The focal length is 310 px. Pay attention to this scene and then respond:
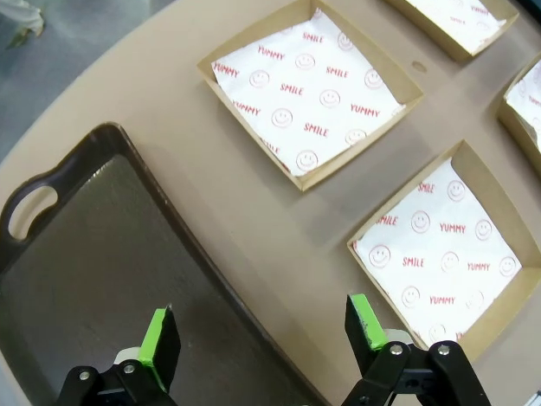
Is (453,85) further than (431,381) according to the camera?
Yes

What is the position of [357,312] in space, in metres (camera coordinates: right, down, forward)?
(0.035, 0.043, 0.116)

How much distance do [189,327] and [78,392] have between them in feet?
0.57

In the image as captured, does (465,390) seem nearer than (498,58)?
Yes

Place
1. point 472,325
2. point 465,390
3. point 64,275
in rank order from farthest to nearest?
point 64,275 → point 472,325 → point 465,390

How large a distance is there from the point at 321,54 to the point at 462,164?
0.514 ft

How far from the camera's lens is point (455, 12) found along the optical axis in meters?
0.27

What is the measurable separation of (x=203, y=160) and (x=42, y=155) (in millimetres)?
196

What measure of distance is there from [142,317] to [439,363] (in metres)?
0.23

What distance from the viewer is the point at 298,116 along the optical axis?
259 millimetres

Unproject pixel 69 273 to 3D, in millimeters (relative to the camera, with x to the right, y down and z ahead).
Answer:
(-194, 67, 255)

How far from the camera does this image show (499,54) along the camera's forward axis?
0.859 feet

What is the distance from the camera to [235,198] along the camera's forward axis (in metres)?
0.26

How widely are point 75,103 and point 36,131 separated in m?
0.06

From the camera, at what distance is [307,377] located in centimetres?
23.0

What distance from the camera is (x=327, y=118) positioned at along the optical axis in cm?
25.6

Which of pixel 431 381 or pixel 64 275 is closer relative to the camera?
pixel 431 381

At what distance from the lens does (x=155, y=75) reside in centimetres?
28.2

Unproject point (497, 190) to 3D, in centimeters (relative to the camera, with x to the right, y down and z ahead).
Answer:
(18.9, -1.2, 21.4)

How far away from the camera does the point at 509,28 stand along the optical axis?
268mm

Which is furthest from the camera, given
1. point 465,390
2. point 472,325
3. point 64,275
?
point 64,275

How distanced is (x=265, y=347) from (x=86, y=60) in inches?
46.81

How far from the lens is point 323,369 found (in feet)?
0.76
